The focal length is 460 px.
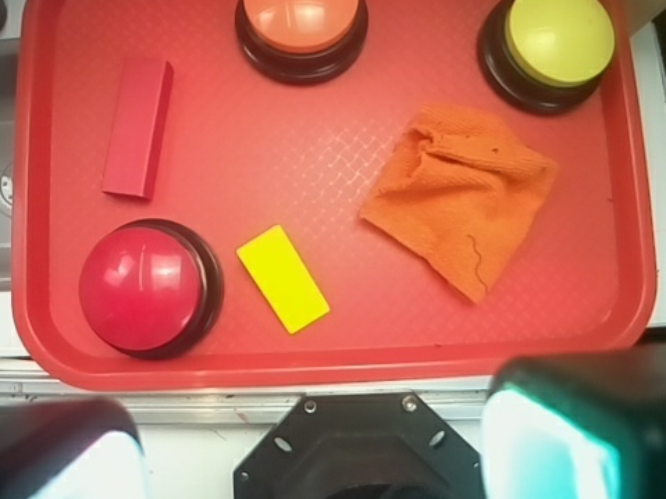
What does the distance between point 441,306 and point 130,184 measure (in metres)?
0.22

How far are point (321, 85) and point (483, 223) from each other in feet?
0.47

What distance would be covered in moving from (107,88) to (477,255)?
0.28 metres

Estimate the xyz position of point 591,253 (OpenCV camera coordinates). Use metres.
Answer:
(0.180, 0.003, 0.316)

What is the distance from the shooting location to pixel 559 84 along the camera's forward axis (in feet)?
0.98

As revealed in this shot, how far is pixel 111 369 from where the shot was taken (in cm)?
29.2

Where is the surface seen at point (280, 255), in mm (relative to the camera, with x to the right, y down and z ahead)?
(-34, 3, 295)

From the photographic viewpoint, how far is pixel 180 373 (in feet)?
0.95

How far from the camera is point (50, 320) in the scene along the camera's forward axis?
301mm

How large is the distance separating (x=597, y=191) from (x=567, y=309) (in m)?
0.09

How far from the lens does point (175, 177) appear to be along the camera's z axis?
31.1 centimetres

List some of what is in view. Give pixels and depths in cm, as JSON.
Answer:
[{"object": "rag", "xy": [462, 196], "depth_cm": 28.6}, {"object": "yellow button", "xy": [547, 36], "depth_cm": 29.5}]

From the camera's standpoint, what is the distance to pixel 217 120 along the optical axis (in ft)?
1.03

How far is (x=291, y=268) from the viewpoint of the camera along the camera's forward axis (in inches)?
11.66

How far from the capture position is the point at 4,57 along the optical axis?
1.055 ft
